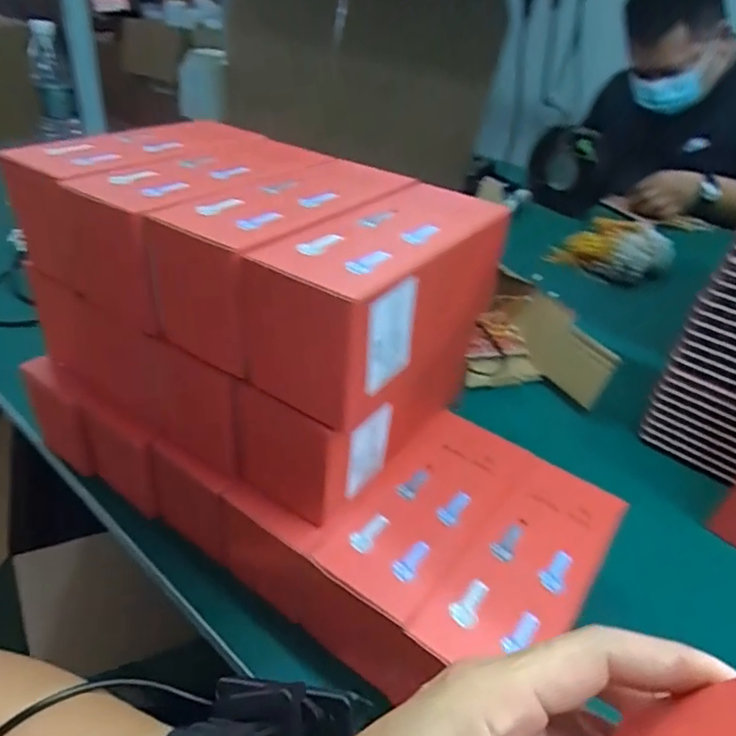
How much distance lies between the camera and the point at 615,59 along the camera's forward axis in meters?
1.191

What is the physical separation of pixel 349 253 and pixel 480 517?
0.654 ft

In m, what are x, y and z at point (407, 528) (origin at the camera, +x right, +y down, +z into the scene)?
(0.026, 0.106, 0.367)

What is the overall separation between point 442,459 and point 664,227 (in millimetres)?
843

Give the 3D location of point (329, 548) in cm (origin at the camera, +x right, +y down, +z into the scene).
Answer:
(-2.5, 11.5, 35.2)

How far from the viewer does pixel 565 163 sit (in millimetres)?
1044

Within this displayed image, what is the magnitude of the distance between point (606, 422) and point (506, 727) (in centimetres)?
50.0

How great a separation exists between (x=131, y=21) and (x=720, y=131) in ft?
5.101

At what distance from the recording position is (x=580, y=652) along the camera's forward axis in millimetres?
173

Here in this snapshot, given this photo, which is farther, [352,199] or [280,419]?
[352,199]

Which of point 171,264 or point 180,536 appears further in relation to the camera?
point 180,536

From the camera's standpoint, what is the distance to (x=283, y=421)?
13.07 inches

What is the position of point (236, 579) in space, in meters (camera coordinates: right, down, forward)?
(-0.101, 0.161, 0.423)

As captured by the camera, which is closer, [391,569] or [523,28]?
[391,569]

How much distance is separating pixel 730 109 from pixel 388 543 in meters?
1.138

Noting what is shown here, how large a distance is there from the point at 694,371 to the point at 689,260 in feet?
1.371

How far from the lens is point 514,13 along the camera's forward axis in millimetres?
743

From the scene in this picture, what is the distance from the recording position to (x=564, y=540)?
363 mm

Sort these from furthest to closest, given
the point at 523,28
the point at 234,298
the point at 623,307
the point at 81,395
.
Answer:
the point at 623,307, the point at 523,28, the point at 81,395, the point at 234,298

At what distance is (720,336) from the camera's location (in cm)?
49.8

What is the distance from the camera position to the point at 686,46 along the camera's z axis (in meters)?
0.992

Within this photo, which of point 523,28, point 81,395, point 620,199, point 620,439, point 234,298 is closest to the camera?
point 234,298

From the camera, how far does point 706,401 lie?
1.729 ft
